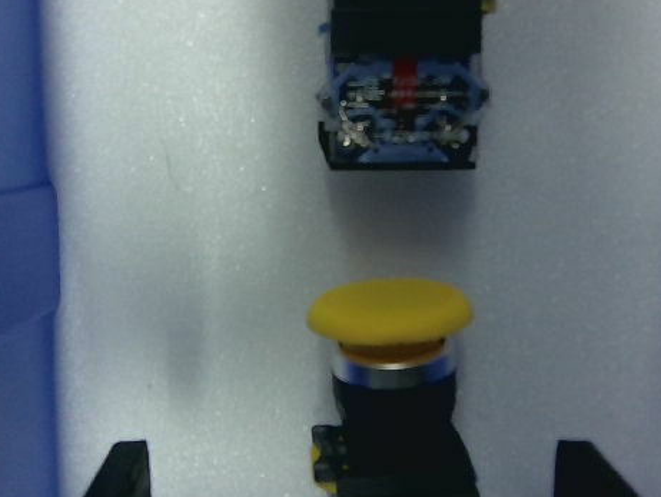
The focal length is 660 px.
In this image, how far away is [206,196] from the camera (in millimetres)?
176

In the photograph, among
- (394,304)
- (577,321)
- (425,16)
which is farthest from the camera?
(577,321)

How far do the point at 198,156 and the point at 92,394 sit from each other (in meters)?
0.072

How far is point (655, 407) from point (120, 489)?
14.3cm

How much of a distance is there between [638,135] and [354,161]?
0.082m

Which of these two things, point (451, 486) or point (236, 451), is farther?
point (236, 451)

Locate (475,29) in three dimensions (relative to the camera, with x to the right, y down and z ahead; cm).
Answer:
(3.1, -4.7, 14.1)

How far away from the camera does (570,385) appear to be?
0.187 meters

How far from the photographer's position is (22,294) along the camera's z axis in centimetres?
15.8

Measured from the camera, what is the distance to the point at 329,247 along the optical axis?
0.589 ft

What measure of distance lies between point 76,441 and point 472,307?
0.116 m

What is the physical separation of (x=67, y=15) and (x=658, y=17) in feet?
0.501

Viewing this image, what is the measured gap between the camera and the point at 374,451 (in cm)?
15.9

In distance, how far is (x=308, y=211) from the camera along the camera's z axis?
0.584 feet

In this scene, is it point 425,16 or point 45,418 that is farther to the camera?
point 45,418

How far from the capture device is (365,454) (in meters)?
0.159

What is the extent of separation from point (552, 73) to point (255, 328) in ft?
0.342

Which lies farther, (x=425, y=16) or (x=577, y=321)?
(x=577, y=321)

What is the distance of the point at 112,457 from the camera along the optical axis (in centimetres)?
13.6

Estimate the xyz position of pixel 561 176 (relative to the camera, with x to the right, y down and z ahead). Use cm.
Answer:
(6.1, -1.9, 17.8)

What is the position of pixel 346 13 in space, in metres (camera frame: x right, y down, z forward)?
(0.004, -0.050, 0.139)

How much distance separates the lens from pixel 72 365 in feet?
0.596

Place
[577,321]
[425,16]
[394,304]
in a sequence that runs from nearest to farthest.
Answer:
[425,16], [394,304], [577,321]
